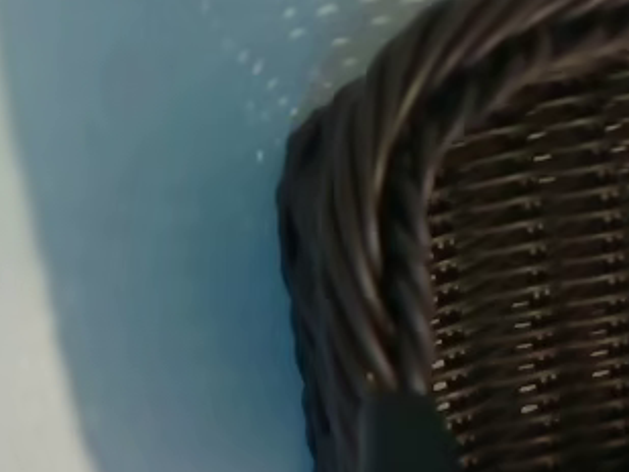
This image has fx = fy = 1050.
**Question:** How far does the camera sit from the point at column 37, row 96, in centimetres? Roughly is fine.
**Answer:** About 22 cm.

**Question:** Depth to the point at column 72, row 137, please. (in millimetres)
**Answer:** About 229 mm.

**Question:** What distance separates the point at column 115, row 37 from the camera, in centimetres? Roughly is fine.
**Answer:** About 22 cm.

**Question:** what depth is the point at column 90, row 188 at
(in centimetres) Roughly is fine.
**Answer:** About 24 cm.

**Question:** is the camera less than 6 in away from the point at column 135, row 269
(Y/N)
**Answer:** N.

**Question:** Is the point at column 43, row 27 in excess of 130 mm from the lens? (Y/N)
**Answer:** Y.

